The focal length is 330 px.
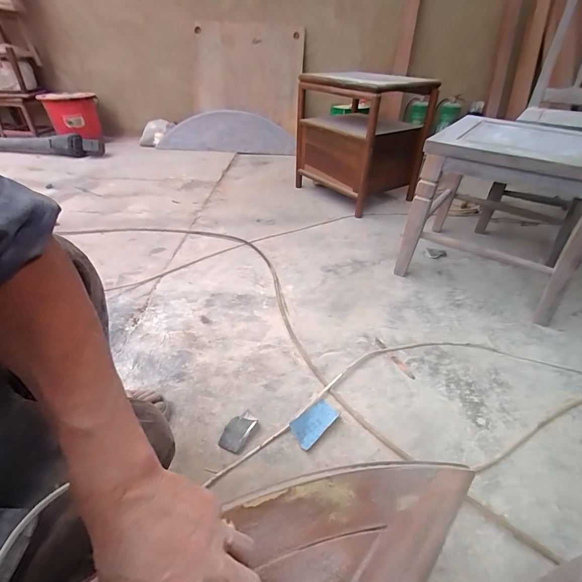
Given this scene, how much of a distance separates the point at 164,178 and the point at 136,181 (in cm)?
16.9

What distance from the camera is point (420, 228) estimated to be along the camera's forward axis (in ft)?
3.57

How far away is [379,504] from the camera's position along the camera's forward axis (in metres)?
0.43

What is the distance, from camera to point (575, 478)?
645mm

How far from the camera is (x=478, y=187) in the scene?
5.045ft

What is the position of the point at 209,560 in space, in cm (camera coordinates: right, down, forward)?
(-6.2, 20.5, 24.9)

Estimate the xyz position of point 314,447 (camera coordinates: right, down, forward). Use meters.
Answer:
(0.050, 0.328, 0.685)

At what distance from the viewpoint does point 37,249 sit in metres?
0.25

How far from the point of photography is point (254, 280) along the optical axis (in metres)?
1.16

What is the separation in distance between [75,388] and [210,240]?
3.952 ft

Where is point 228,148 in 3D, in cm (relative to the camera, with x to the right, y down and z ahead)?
(-47.6, -108.4, 248.8)

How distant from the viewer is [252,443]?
0.68m

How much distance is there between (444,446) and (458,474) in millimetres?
249

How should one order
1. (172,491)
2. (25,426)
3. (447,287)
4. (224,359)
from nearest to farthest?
1. (172,491)
2. (25,426)
3. (224,359)
4. (447,287)

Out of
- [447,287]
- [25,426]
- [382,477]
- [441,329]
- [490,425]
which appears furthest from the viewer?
[447,287]

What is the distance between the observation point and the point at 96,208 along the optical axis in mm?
1649

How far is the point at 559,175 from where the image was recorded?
77.6 cm

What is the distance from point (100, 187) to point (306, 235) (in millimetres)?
1294

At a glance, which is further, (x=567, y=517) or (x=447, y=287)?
(x=447, y=287)

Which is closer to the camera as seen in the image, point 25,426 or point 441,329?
point 25,426

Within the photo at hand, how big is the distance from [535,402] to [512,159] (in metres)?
0.59

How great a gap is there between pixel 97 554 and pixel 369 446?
1.836 ft

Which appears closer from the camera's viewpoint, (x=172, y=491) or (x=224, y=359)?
(x=172, y=491)
